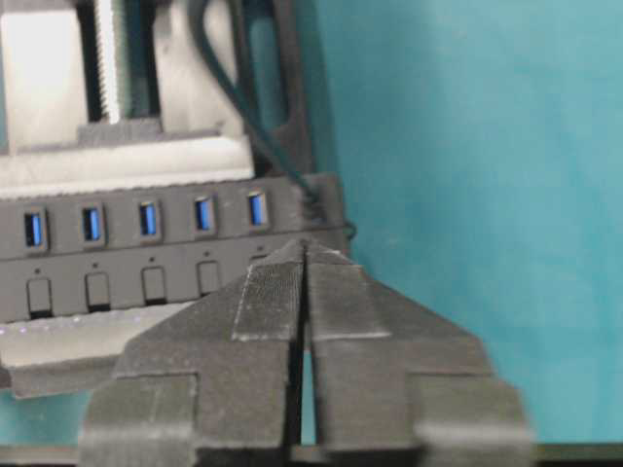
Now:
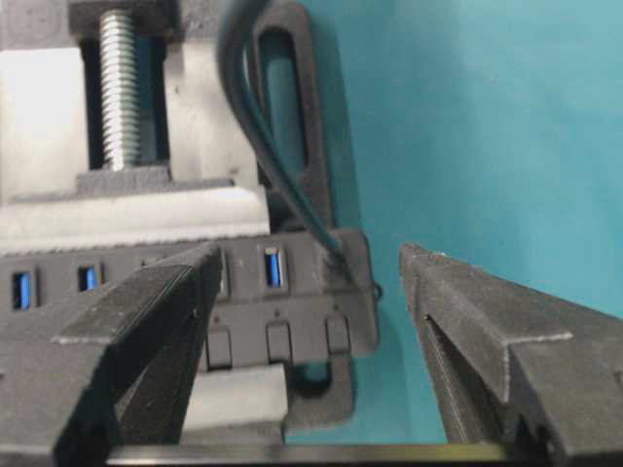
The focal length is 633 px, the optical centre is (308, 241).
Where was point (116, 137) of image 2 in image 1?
[111, 94]
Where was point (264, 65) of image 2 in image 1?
[247, 27]
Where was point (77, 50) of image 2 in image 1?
[73, 12]
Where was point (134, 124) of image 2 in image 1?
[128, 81]
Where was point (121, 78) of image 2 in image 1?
[114, 41]
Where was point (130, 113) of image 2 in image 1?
[124, 72]
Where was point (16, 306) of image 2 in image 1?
[29, 243]
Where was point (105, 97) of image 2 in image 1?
[100, 58]
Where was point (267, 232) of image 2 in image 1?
[249, 176]
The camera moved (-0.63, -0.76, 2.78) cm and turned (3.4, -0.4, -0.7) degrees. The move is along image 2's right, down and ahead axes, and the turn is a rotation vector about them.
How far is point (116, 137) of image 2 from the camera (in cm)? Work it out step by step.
In image 1: (111, 94)
Lens distortion: small
Without the rotation = (111, 94) rotated by (-3.4, 0.4, 0.7) degrees = (120, 131)
Shift in y = 131 - 137 = -6 px, too small to triangulate
Estimated depth ≈ 23.3 cm
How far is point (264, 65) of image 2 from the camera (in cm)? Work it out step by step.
In image 1: (247, 27)
Lens distortion: small
Without the rotation = (247, 27) rotated by (-3.4, 0.4, 0.7) degrees = (255, 68)
Shift in x = 255 - 264 = -9 px, too small to triangulate
Estimated depth ≈ 28.9 cm
